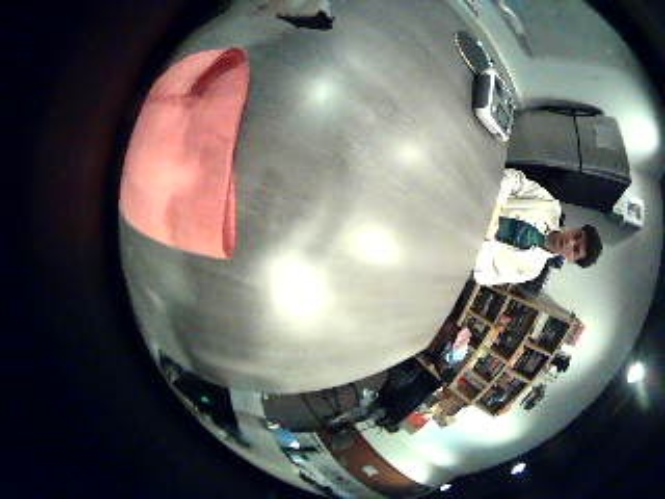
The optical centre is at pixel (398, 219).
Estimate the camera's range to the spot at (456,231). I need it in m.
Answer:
0.338 m
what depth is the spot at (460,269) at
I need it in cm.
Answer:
39.8 cm
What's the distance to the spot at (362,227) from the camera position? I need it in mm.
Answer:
200 mm
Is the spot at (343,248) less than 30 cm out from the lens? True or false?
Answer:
true
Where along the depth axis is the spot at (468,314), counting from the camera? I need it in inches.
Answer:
64.6 in
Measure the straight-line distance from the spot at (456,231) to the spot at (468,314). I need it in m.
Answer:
1.884 m
